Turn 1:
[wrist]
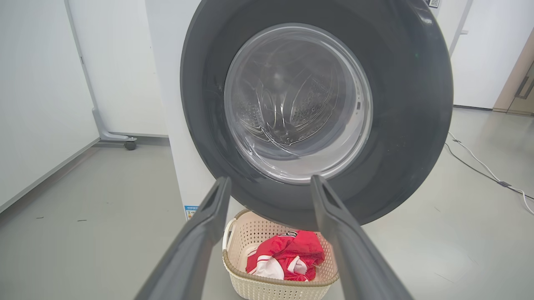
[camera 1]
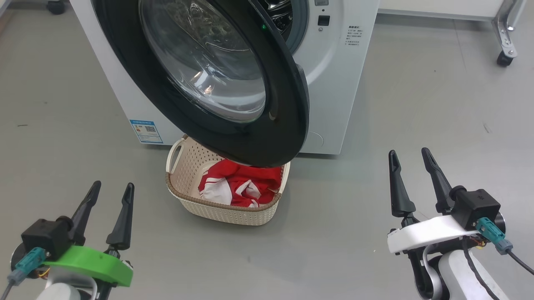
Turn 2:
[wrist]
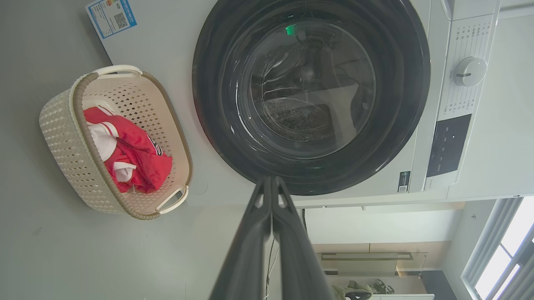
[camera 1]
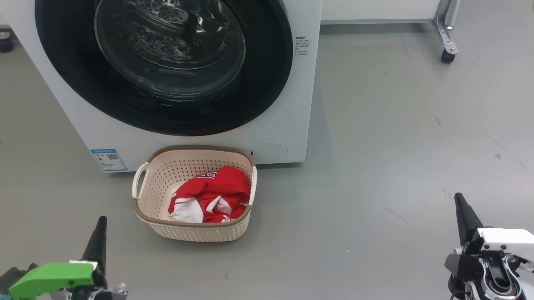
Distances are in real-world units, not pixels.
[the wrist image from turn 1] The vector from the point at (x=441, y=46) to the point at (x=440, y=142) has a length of 12cm.
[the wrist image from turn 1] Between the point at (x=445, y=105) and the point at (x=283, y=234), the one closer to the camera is the point at (x=445, y=105).
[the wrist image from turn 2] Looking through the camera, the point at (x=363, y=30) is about 37cm away.
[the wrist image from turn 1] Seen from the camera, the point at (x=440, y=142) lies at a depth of 26cm.
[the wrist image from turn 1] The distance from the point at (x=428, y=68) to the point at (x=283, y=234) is 49cm.
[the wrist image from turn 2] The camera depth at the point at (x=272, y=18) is 38cm.
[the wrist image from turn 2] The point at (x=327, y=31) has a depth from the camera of 38cm.
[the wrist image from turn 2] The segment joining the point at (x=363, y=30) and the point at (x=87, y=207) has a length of 68cm.
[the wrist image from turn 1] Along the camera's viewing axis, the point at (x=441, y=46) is 23cm out.
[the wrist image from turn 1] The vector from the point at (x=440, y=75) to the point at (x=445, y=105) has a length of 4cm.
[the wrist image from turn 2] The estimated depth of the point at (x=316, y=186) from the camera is 50cm.
